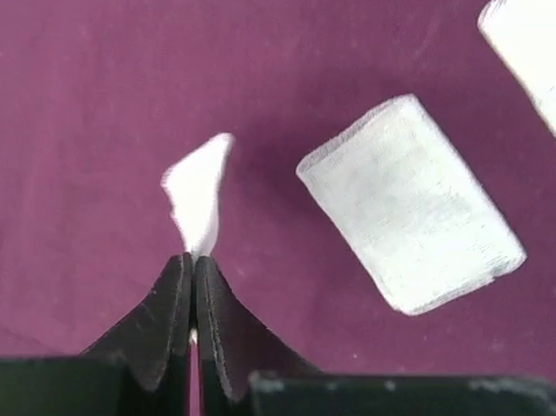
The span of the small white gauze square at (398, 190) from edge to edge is 0.05 m.
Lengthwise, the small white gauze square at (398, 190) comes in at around 0.07 m.
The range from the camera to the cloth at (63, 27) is 0.24 m.
